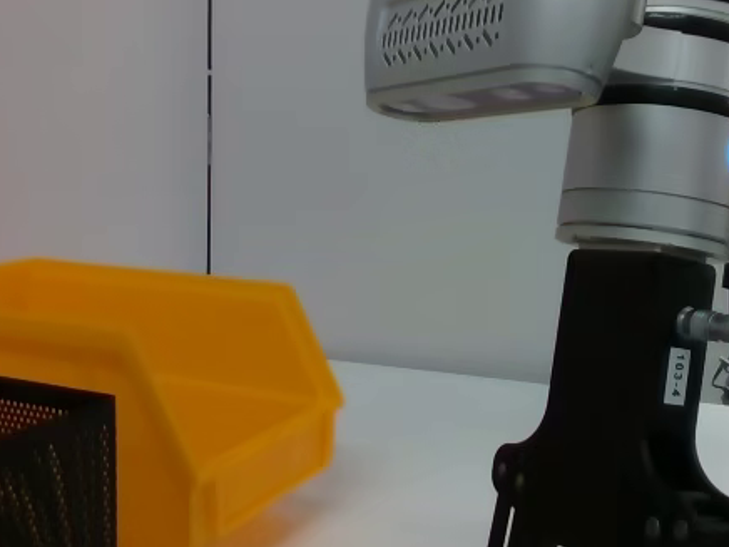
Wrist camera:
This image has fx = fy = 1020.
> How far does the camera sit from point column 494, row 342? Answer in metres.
0.860 m or so.
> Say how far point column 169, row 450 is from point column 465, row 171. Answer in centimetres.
Somewhere around 47.4 cm.
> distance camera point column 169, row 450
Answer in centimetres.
Maybe 43.1 cm.
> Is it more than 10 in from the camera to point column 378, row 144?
Yes.
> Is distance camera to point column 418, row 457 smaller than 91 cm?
Yes.
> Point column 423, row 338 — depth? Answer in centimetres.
Depth: 87.7 cm.
